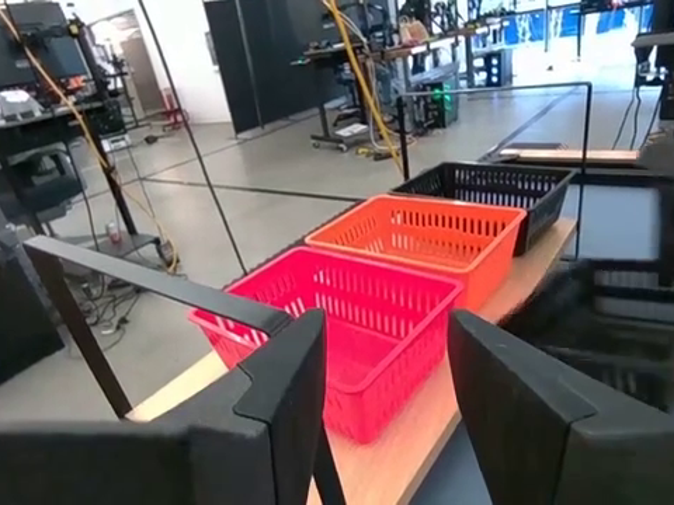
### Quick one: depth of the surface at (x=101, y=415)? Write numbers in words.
five feet

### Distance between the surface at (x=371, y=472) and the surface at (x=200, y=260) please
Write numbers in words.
eight feet

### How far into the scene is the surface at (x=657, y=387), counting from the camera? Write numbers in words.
one foot

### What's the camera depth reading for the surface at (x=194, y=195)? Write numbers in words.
twelve feet

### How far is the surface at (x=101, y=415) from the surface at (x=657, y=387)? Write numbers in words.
six feet

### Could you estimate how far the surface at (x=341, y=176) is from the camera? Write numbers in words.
twelve feet

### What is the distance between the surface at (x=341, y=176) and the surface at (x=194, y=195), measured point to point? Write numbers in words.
four feet

